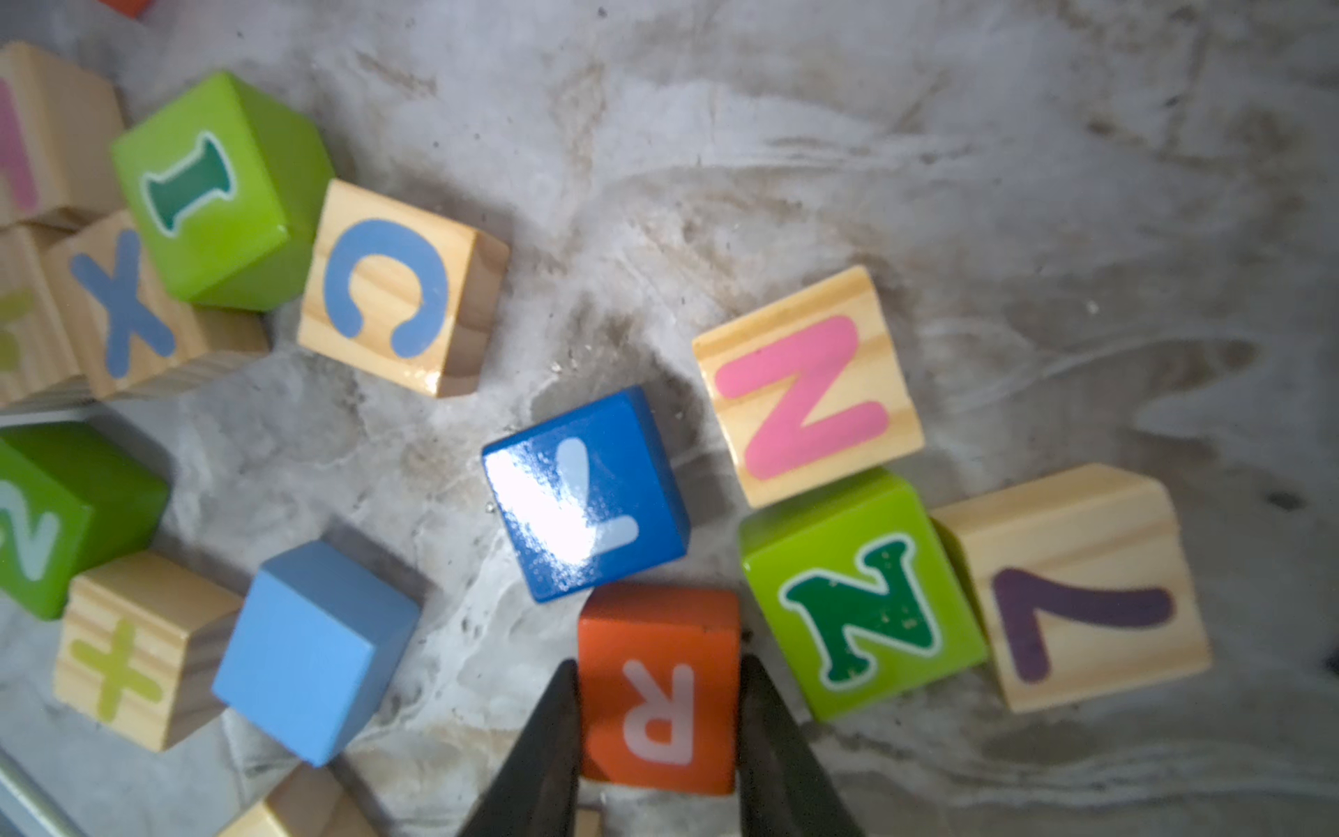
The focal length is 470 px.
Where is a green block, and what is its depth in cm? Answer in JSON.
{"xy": [853, 582], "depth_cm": 7.4}
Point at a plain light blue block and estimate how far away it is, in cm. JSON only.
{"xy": [328, 623], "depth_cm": 9.2}
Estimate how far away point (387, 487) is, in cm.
10.4
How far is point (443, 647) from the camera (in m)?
0.11
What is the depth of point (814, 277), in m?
0.09
